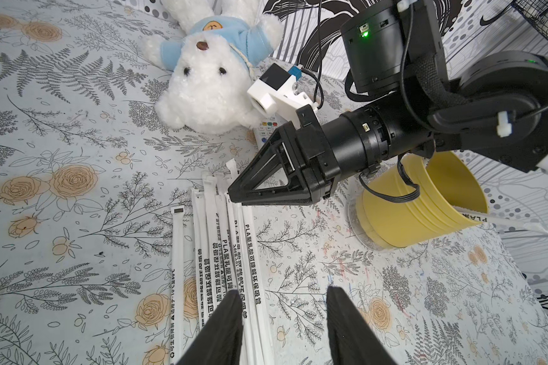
Euclidean distance, fingertips → the yellow storage container seen at (412,208)? No need to be exact. Approx. 25 cm.
